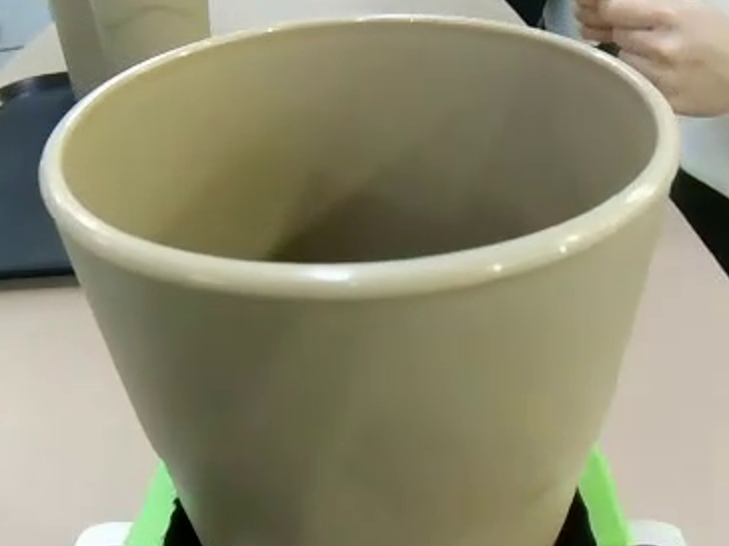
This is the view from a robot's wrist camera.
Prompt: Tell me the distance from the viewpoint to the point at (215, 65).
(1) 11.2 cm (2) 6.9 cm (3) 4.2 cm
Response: (1) 11.2 cm

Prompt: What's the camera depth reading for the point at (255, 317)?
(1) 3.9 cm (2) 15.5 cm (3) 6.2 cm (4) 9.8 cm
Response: (3) 6.2 cm

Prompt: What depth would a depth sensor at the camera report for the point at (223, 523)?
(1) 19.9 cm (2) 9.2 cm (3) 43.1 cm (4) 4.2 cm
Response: (2) 9.2 cm

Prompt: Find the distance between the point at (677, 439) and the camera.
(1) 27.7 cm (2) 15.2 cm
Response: (1) 27.7 cm

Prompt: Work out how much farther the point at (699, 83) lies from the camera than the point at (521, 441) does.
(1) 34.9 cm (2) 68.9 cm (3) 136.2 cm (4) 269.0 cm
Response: (1) 34.9 cm

